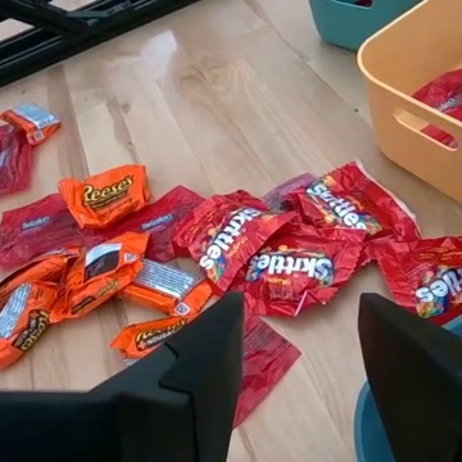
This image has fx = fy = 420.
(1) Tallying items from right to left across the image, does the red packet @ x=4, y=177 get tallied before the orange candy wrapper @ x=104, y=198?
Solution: No.
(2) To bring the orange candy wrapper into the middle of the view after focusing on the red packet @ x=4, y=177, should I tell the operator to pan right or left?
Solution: Right.
